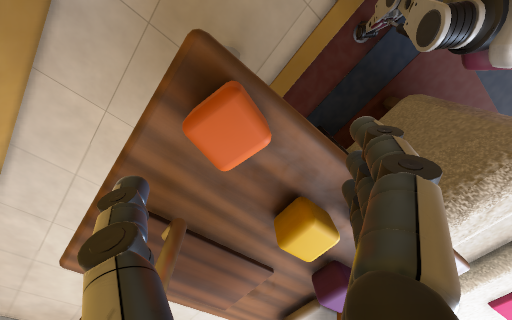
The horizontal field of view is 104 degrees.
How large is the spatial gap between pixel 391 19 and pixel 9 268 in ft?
8.68

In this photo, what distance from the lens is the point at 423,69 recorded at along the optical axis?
90.4 cm

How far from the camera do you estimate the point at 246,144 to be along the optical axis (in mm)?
168

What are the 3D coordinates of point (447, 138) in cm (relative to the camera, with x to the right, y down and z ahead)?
(54.4, -6.1, 56.8)

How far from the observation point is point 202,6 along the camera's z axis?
779mm

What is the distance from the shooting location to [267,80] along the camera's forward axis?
0.93 metres

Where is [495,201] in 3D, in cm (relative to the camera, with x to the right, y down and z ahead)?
(55.3, 9.6, 46.2)

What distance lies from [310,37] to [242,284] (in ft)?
2.95

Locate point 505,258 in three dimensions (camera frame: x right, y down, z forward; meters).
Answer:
(1.014, 0.400, 0.812)

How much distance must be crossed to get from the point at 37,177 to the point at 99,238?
152.1 centimetres

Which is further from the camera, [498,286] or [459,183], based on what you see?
[498,286]

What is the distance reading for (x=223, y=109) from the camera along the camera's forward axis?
15.3 centimetres

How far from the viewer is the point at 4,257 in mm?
1376

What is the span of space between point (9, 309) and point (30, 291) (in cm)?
37.4

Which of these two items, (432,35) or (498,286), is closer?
(432,35)

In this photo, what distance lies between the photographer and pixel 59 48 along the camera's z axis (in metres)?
0.82

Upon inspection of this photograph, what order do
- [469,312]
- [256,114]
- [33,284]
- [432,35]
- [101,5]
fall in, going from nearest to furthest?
[256,114] < [432,35] < [101,5] < [469,312] < [33,284]

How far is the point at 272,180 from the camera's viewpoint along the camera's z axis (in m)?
0.25

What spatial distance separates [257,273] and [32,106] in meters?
1.26

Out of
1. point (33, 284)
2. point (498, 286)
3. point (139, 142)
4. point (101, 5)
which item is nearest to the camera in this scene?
point (139, 142)

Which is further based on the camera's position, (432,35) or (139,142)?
(432,35)

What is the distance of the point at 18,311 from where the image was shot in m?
1.70

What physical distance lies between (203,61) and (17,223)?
1.85 m
